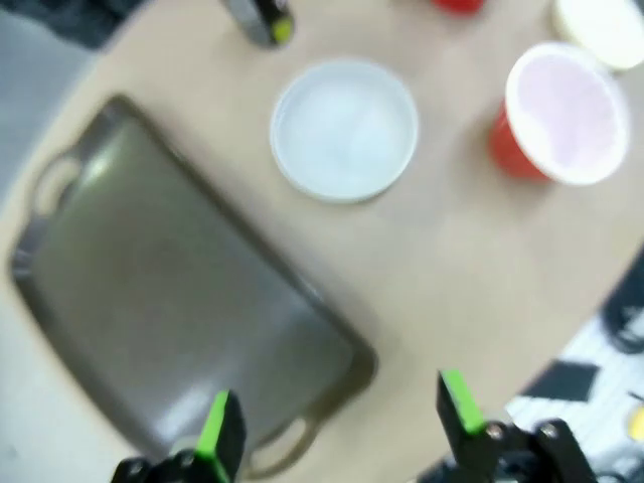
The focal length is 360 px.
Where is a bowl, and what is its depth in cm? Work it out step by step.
Position in the image: (344, 130)
Opposite edges: (269, 131), (418, 131)
Span in the image = 418 − 269 = 149 px
Actual span ≈ 12.5 cm
Distance from the camera = focal length × actual span / span in the image = 360 × 12.5 / 149 = 30.2 cm
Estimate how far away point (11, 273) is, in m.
0.335
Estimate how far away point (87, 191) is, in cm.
32.1
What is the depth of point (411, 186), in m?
0.310
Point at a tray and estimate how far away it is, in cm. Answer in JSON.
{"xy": [180, 291], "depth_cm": 31.7}
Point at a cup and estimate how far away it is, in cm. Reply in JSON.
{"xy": [562, 115], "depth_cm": 20.5}
